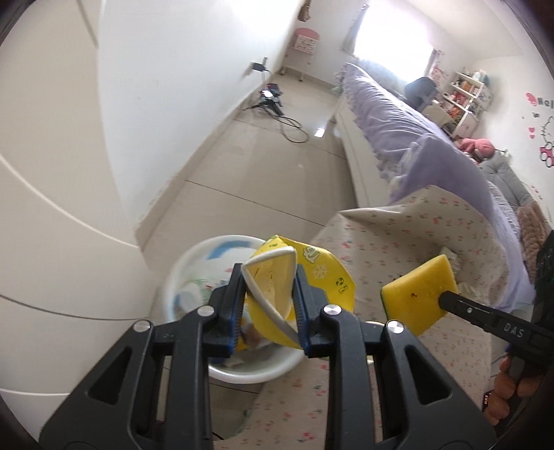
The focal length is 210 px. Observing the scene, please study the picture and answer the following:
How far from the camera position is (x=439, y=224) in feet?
0.93

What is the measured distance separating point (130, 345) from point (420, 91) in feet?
8.32

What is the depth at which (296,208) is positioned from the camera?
0.80m

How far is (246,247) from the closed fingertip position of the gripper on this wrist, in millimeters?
160

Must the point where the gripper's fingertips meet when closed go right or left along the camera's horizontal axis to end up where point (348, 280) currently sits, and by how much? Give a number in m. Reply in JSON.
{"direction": "right", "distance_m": 0.057}

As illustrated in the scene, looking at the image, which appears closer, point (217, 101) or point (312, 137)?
point (217, 101)

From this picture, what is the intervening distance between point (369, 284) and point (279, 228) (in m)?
0.46

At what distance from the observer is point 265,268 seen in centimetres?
10.1

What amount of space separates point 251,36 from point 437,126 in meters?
1.60

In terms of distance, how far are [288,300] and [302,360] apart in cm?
17.1

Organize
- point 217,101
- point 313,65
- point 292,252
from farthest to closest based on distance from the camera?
point 313,65 → point 217,101 → point 292,252

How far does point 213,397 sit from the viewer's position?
0.35 meters

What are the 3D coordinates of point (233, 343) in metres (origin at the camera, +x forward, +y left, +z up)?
(0.065, 0.012, -0.044)

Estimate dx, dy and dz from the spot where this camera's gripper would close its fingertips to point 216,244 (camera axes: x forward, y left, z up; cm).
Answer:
(13.4, 6.5, 0.1)

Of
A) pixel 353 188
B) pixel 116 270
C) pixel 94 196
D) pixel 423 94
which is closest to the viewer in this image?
pixel 94 196

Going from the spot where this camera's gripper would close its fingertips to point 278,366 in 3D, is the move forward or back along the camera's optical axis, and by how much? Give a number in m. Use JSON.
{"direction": "forward", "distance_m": 0.066}

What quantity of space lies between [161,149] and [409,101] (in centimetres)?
232.8

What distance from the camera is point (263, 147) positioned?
39.54 inches

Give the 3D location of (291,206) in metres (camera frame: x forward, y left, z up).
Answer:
(0.800, -0.086, 0.042)

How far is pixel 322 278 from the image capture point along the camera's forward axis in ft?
0.44

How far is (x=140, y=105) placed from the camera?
31.9cm

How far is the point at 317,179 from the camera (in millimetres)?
962

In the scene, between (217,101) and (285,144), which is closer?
(217,101)

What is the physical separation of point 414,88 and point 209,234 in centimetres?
234.6

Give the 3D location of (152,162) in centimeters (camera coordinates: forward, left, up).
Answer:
(46.4, 28.7, 13.8)

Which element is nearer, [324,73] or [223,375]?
[223,375]

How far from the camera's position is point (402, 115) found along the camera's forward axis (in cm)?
61.4
